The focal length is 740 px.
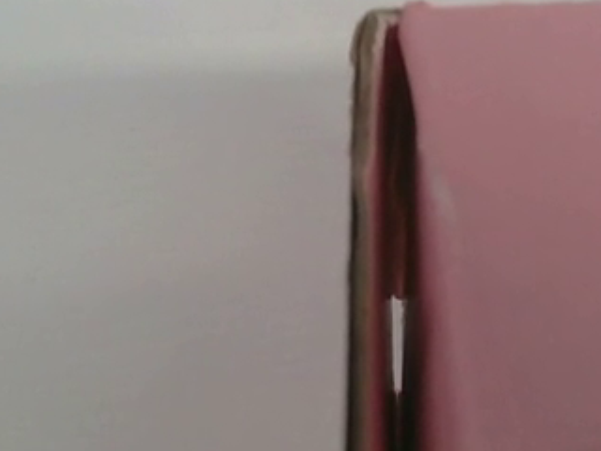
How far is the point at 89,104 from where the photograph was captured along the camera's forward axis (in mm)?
231

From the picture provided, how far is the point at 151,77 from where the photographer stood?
23.9 cm

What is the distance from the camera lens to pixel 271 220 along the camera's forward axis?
22.1cm

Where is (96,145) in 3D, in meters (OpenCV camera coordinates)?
(-0.059, -0.023, 0.225)

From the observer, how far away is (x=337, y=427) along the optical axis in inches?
7.61

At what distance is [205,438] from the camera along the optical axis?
18.8cm

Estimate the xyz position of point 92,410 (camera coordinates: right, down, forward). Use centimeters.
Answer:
(-5.2, 4.7, 18.7)

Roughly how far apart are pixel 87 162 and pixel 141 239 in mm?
29

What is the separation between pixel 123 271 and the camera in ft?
0.679

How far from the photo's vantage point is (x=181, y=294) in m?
0.206

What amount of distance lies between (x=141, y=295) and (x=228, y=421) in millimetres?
42

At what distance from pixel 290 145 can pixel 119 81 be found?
5.5 cm

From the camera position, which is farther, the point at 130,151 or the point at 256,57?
the point at 256,57

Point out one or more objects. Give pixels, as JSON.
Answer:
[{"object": "doubled pink wall", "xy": [402, 403]}]

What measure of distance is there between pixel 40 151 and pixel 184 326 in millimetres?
67

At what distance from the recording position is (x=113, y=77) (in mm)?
237
